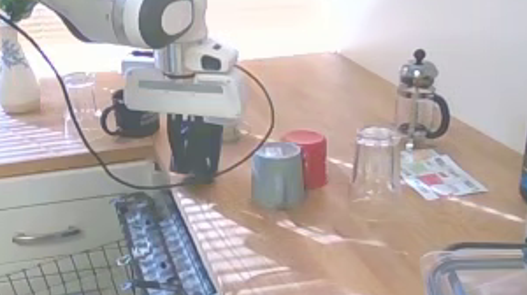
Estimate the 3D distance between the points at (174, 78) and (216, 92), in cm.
6.8
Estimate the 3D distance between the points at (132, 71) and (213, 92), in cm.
13.6
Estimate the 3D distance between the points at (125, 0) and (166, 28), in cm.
6.6
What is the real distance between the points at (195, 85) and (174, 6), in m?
0.160
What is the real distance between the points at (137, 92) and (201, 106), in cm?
10.9
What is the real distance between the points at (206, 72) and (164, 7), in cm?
14.9
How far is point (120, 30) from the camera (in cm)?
93.4
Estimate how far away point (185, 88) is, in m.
1.067
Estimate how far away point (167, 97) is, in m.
1.083
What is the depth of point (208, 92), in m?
1.053
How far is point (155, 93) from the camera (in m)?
1.089
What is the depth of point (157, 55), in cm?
103.6
